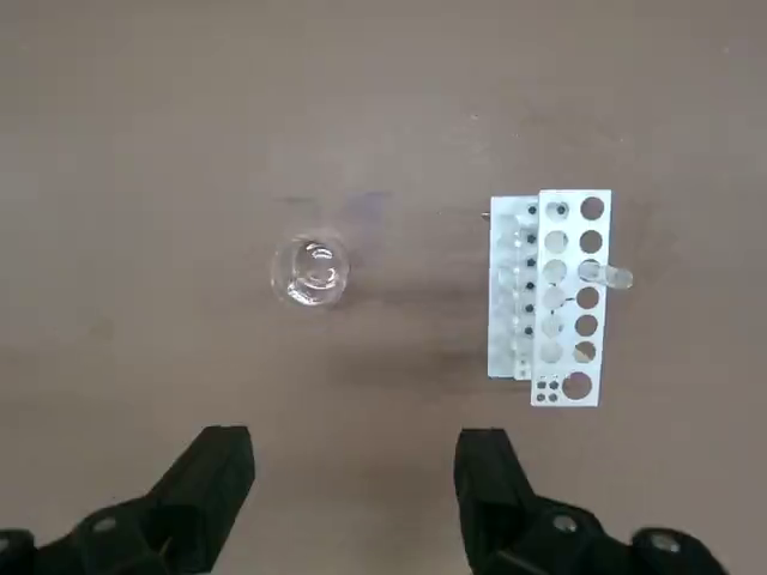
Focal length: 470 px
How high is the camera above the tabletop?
Around 0.552 meters.
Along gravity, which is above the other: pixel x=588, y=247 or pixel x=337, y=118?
Pixel x=588, y=247.
